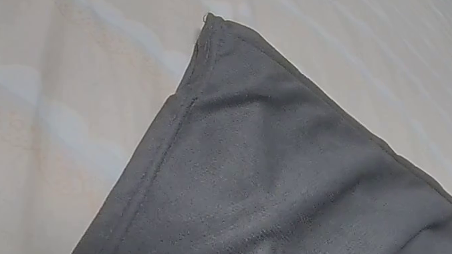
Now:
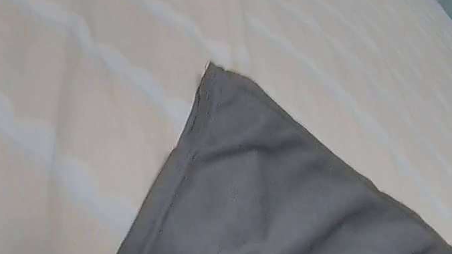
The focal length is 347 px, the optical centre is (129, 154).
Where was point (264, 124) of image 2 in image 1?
[268, 75]
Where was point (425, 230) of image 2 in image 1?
[445, 200]
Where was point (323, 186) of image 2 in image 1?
[333, 144]
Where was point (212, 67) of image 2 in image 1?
[211, 17]
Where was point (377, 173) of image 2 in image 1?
[391, 138]
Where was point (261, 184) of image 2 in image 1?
[266, 135]
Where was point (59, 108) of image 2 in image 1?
[49, 55]
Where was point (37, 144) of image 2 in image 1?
[24, 89]
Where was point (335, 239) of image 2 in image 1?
[348, 198]
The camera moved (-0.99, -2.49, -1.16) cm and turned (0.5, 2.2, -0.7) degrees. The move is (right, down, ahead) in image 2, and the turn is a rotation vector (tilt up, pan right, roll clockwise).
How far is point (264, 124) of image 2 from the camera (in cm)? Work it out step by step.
In image 1: (268, 75)
Lens distortion: too large to triangulate
Depth ≈ 20.9 cm
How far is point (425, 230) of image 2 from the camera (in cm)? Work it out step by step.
In image 1: (445, 200)
Lens distortion: too large to triangulate
Depth ≈ 24.4 cm
